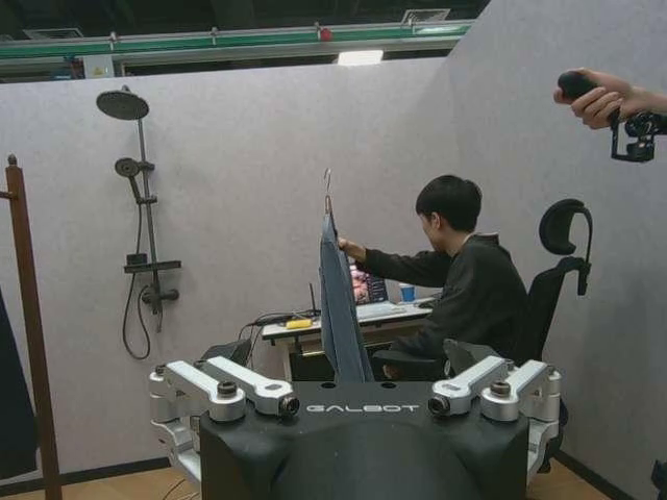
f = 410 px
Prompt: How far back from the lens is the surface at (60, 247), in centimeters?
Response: 220.7 cm

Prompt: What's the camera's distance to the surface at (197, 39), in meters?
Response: 3.888 m

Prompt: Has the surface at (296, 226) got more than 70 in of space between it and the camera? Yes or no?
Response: Yes

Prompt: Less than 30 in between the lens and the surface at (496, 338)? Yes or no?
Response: No

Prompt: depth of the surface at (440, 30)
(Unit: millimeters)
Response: 4206 mm

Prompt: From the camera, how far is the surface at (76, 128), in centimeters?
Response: 223.2 cm

